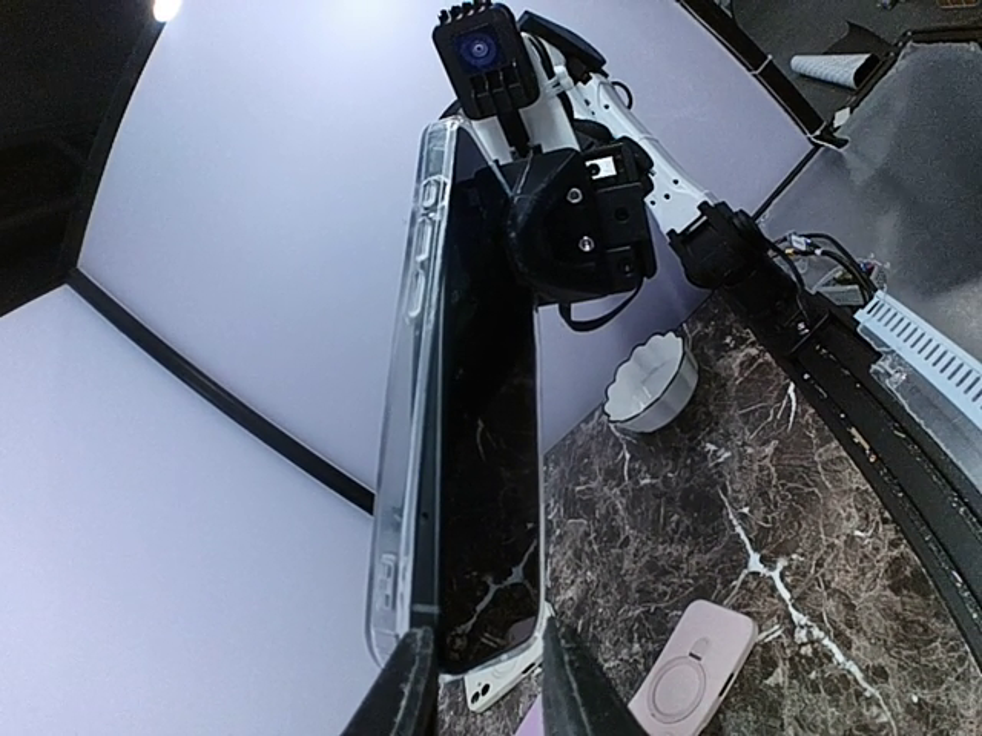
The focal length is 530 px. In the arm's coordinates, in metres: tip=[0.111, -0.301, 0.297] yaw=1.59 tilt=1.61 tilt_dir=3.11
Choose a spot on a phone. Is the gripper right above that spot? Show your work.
Phone: at (680, 696)
Going straight down, the gripper lands at: (491, 647)
Error right in the picture ≈ -0.112 m (measured parallel to the ground, though from here the point appears right of the landing spot)
Error up in the picture ≈ 0.152 m (measured parallel to the ground, though from here the point appears below the landing spot)
Picture right, in the arm's axes = (cos(yaw), sin(yaw)) = (cos(1.59), sin(1.59)) = (-0.019, 1.000)
Picture up, in the arm's axes = (-sin(yaw), cos(yaw)) = (-1.000, -0.019)
Move = error right × picture right + error up × picture up = -0.112 × (-0.019, 1.000) + 0.152 × (-1.000, -0.019) = (-0.150, -0.115) m
New position = tip + move = (0.111, -0.301) + (-0.150, -0.115) = (-0.039, -0.416) m
Distance to move = √((-0.150)² + (-0.115)²) = 0.189 m
Lined up (within 0.02 m)? 0.189 ≥ 0.02, so no
